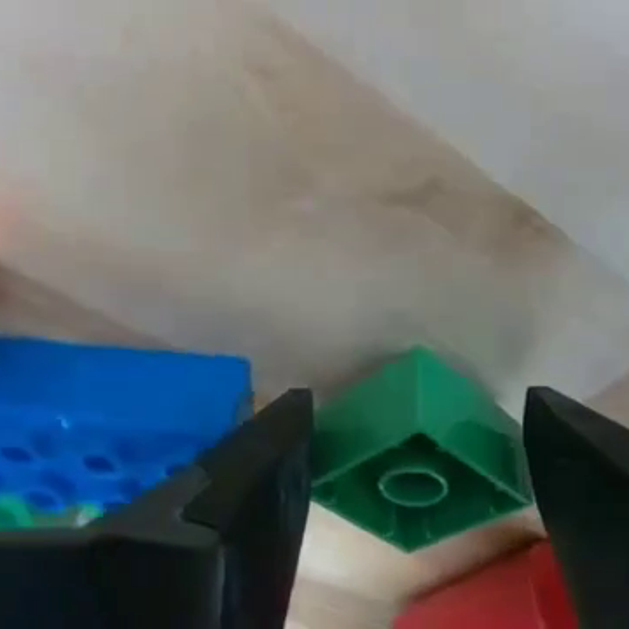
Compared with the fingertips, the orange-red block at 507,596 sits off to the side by 0.029 metres right.
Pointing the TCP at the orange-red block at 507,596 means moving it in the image down.
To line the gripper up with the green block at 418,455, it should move 0.001 metres right and 0.007 metres down.
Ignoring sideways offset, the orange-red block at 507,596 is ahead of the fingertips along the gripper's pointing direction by 0.020 metres.
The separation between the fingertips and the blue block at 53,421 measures 0.068 metres.
